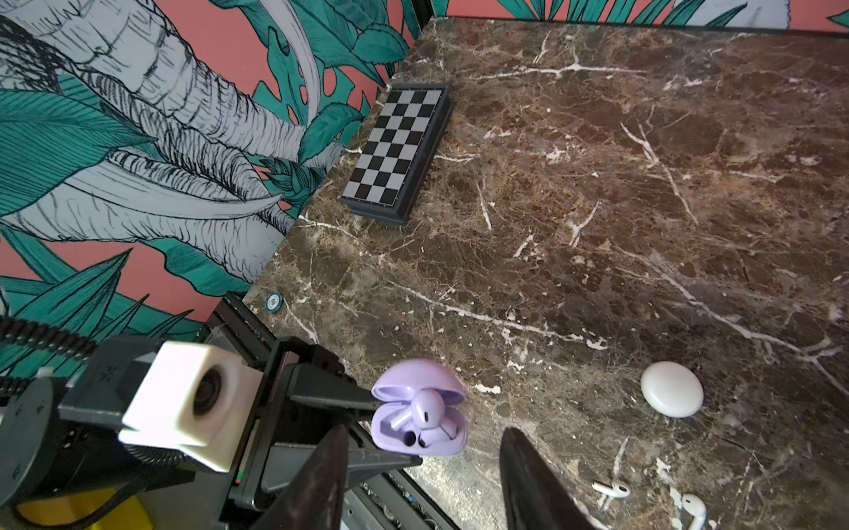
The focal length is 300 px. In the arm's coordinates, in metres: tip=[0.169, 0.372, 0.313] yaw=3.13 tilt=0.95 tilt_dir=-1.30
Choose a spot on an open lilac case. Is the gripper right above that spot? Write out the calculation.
Open lilac case: pixel (420, 413)
Spot straight below the gripper: (463, 435)
Gap right in the image ~ -0.016 m
Gap up in the image ~ 0.008 m
Image right, in the arm's axes = (cos(yaw), sin(yaw)) = (cos(3.13), sin(3.13)) = (-1.000, 0.012)
Image up, in the arm's axes = (-sin(yaw), cos(yaw)) = (-0.012, -1.000)
Move = gap right * image right + gap up * image up = -0.016 * (-1.000, 0.012) + 0.008 * (-0.012, -1.000) = (0.016, -0.008) m
Goal = tip + move = (0.169, 0.372) + (0.016, -0.008) = (0.185, 0.364) m
Distance to move = sqrt(0.016**2 + (-0.008)**2) = 0.018 m
Lined up (within 0.02 m)? 0.018 < 0.02, so yes
